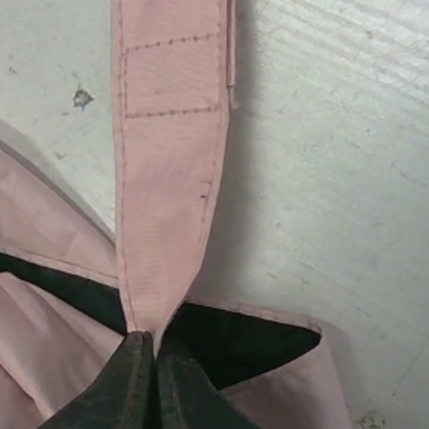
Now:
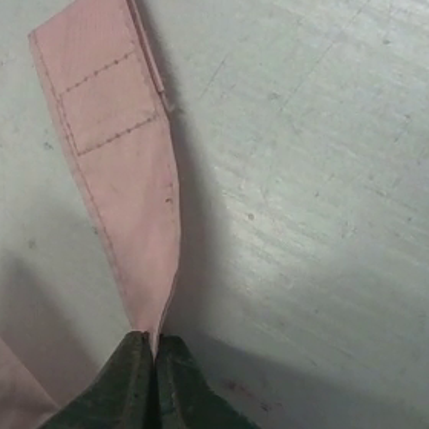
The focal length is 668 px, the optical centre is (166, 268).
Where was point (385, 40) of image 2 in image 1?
out of view
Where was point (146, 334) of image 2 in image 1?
on the gripper
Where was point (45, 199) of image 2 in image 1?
[7, 126]
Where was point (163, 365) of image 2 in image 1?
on the gripper
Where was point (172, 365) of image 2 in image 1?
on the gripper
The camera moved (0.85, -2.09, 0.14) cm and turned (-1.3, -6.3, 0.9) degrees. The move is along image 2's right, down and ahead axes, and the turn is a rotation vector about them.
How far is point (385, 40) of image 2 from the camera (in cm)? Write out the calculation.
Match in image 1: out of view, so can't triangulate
Estimated depth: about 11.6 cm
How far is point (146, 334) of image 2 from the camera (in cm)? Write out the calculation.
Match in image 1: it moves with the camera, so can't triangulate
Estimated depth: about 14.4 cm
